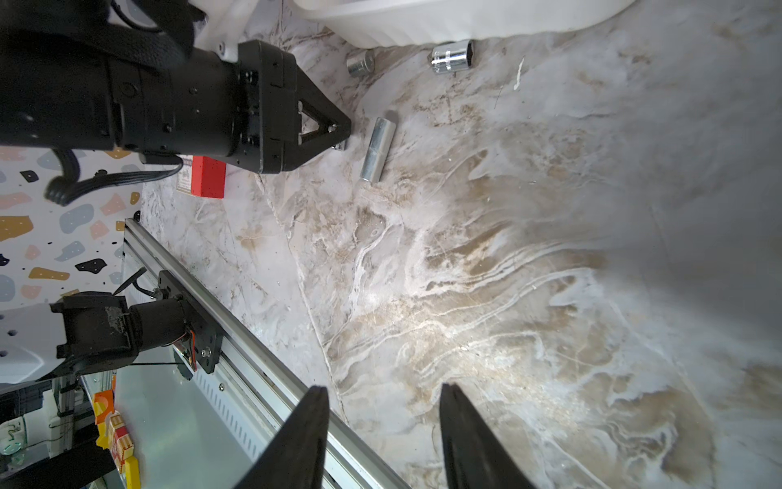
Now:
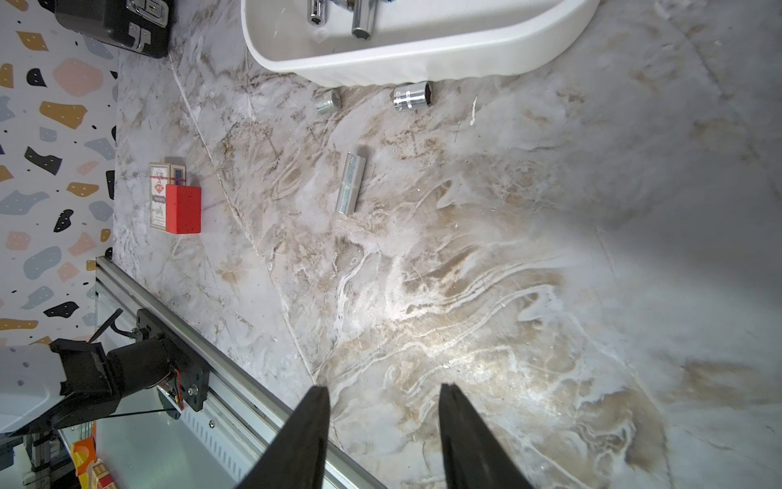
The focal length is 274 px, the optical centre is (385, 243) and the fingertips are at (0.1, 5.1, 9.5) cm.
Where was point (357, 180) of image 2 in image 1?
[385, 147]
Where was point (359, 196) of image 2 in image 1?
[385, 164]
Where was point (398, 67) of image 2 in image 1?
[442, 18]
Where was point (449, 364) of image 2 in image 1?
[467, 347]
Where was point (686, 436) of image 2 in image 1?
[739, 448]
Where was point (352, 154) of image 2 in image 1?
[382, 118]
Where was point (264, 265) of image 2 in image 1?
[284, 233]
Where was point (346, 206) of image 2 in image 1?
[371, 173]
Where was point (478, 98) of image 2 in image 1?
[525, 60]
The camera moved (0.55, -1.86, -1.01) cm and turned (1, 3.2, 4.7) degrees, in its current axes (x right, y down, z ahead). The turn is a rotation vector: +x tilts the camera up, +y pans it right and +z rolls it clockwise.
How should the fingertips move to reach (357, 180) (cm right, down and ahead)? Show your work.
In image 1: (385, 147)
Lens distortion: small, but non-square pixels can throw off triangulation
Depth by eye ≈ 23.6 cm
Right of the camera ≈ -2.3 cm
Down from the camera ≈ -5.0 cm
From the fingertips = (right, down, depth) − fingertips = (-2.3, -5.0, 23.6) − (0.1, 5.1, 9.5) = (-2.4, -10.1, 14.1) cm
Between the fingers? no
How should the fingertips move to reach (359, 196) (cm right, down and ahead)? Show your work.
In image 1: (385, 164)
Lens distortion: small, but non-square pixels can throw off triangulation
Depth by eye ≈ 24.8 cm
Right of the camera ≈ -2.3 cm
Down from the camera ≈ -3.9 cm
From the fingertips = (right, down, depth) − fingertips = (-2.3, -3.9, 24.8) − (0.1, 5.1, 9.5) = (-2.4, -9.0, 15.3) cm
Between the fingers? no
